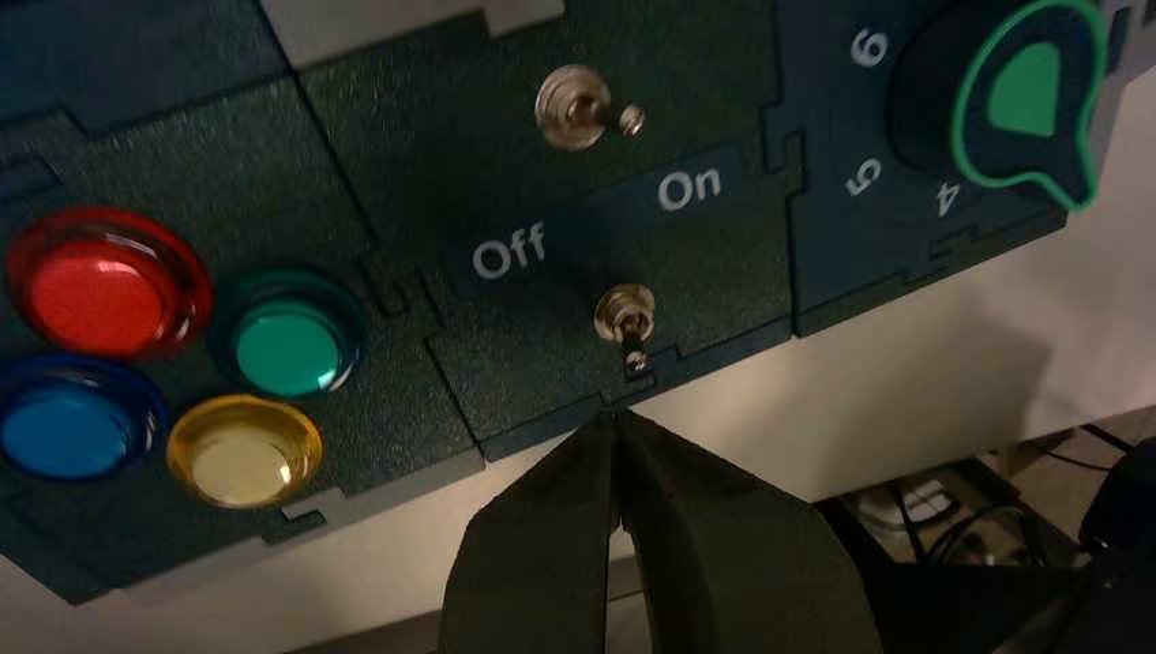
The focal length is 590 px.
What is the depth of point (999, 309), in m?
0.333
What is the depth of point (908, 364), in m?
0.332
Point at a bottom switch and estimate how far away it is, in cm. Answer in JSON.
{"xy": [626, 316], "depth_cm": 15.0}
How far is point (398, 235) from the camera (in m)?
0.129
